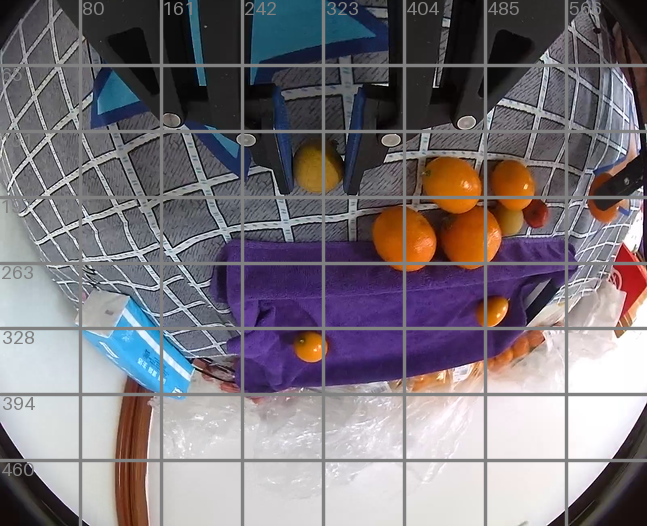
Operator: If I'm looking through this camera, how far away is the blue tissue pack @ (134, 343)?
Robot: 18.8 centimetres
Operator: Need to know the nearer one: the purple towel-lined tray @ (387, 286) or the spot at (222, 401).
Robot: the purple towel-lined tray @ (387, 286)
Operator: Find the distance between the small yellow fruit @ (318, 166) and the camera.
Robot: 10.1 centimetres
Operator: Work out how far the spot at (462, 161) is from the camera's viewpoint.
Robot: 11.4 centimetres
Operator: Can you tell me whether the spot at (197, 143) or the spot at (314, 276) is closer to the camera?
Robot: the spot at (197, 143)
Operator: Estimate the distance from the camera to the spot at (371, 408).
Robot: 30.2 centimetres
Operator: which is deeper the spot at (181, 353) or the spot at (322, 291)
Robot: the spot at (181, 353)
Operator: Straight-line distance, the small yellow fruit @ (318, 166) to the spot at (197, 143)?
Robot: 6.9 centimetres
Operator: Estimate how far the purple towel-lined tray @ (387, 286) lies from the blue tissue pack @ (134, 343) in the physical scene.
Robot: 24.2 centimetres
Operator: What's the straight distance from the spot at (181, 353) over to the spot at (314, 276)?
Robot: 24.3 centimetres
